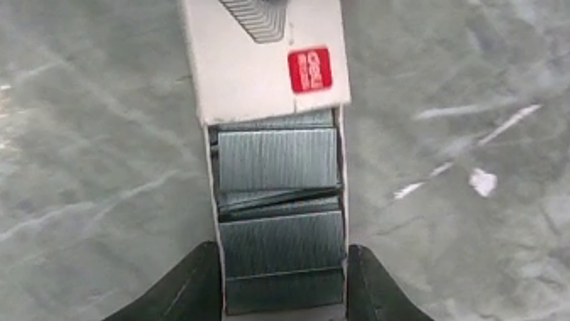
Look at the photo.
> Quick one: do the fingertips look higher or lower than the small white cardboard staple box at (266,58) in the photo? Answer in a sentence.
The fingertips are lower in the photo.
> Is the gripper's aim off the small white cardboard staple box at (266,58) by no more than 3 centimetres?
no
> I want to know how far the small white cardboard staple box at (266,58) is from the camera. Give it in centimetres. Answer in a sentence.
I'd say 12.8 centimetres.
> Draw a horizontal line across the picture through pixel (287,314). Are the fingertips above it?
Yes.
